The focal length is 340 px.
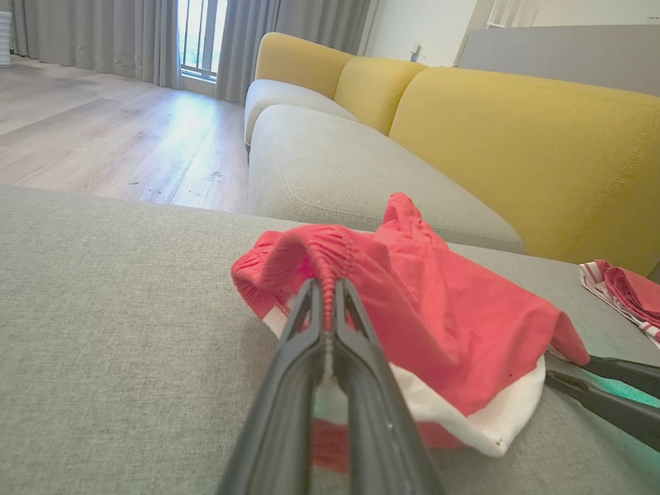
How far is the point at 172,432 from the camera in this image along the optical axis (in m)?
0.148

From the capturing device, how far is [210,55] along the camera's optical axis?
3282 mm

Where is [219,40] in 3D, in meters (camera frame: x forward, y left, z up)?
(3.193, 1.041, 1.950)

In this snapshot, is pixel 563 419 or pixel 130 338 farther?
pixel 563 419

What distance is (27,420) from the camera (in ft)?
0.442

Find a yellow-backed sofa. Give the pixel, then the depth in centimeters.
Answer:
[538,145], 81.0 centimeters

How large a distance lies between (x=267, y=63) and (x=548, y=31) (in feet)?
6.248

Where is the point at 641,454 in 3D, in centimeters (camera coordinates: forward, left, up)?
(20.7, -20.6, -13.6)

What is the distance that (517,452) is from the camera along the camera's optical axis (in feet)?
0.604

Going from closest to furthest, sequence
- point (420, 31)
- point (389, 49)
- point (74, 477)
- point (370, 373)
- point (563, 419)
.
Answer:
point (370, 373) < point (74, 477) < point (563, 419) < point (420, 31) < point (389, 49)

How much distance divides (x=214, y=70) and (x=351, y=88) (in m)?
1.799

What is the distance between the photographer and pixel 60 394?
149mm

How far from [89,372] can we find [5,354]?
0.043 m

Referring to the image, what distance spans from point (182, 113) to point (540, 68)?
216.7 cm

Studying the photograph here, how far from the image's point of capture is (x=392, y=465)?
0.053 metres

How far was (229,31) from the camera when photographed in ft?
10.157

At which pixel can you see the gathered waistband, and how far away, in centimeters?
(326,267), 10.9 centimeters

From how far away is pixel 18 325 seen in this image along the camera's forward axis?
0.174 metres

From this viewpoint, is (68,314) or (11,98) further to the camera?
(11,98)
